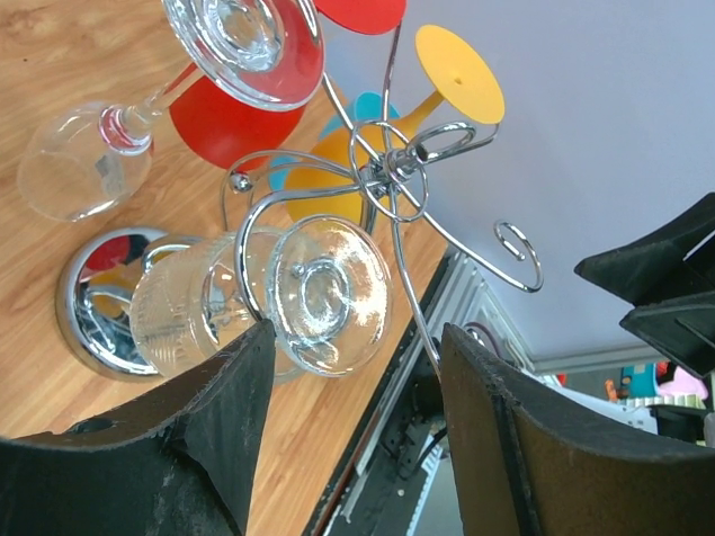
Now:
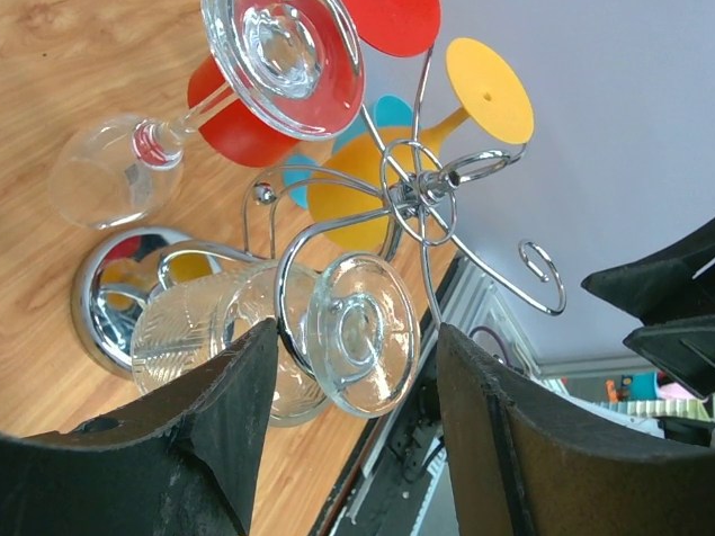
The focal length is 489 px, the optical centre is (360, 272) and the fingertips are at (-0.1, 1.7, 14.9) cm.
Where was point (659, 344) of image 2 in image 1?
[655, 324]
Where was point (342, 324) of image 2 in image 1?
[306, 287]
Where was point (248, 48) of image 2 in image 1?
[208, 25]
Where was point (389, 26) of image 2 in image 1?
[353, 4]
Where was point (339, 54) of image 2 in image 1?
[298, 26]
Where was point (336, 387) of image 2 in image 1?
[297, 348]
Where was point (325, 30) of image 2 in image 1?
[283, 4]
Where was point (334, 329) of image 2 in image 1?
[298, 292]
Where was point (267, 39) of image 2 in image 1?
[226, 15]
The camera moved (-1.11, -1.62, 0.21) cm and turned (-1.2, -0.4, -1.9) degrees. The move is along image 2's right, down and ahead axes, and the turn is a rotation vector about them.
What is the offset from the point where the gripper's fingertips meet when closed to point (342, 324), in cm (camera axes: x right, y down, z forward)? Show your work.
Match in image 1: (306, 287)
Lens distortion: small
Without the rotation = (306, 287) rotated by (1.2, 0.4, 1.9) degrees = (309, 275)
Parallax in y = 275 - 324 = -49 px
Pixels from centre = 275 - 272 = 3 px
Depth = (focal length · move down - pixels from centre · move ahead) / parallax = (489 · (-1.62) - 3 · 0.21) / (-49) = (-792.18 - 0.63) / (-49) = -792.81 / (-49) = 16.2 cm
Right of the camera = (x - centre x) · depth / focal length = (342 - 360) · 16.2 / 489 = -0.6 cm
Down from the camera = (y - centre y) · depth / focal length = (324 - 272) · 16.2 / 489 = 1.7 cm
Offset = (right, down, depth) - fingertips = (-0.6, 1.7, 16.2) - (-0.1, 1.7, 14.9) = (-0.5, 0.0, 1.3) cm
Would the fingertips close on that exact spot? maybe
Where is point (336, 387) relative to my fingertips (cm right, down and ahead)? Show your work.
Match in image 1: (297, 348)
Lens distortion: small
Without the rotation = (297, 348) rotated by (1.2, 0.4, 1.9) degrees = (298, 335)
Parallax in y = 335 - 387 = -52 px
Pixels from centre = 335 - 272 = 63 px
Depth = (focal length · move down - pixels from centre · move ahead) / parallax = (489 · (-1.62) - 63 · 0.21) / (-52) = (-792.18 - 13.23) / (-52) = -805.41 / (-52) = 15.5 cm
Right of the camera = (x - centre x) · depth / focal length = (336 - 360) · 15.5 / 489 = -0.8 cm
Down from the camera = (y - centre y) · depth / focal length = (387 - 272) · 15.5 / 489 = 3.6 cm
Offset = (right, down, depth) - fingertips = (-0.8, 3.6, 15.5) - (-0.1, 1.7, 14.9) = (-0.7, 1.9, 0.6) cm
Would the fingertips close on that exact spot? maybe
